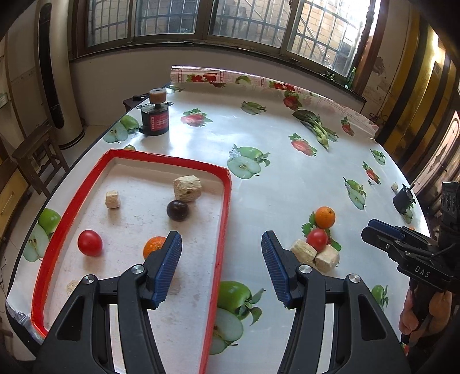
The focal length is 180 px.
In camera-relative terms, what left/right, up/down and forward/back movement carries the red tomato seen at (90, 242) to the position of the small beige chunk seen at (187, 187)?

10.7cm to the right / 6.2cm up / 6.3cm forward.

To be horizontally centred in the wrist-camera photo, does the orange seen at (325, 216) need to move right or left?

Left.

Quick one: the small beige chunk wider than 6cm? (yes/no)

No.

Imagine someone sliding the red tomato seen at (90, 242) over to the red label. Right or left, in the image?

Right.

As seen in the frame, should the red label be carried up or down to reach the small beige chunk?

Down.

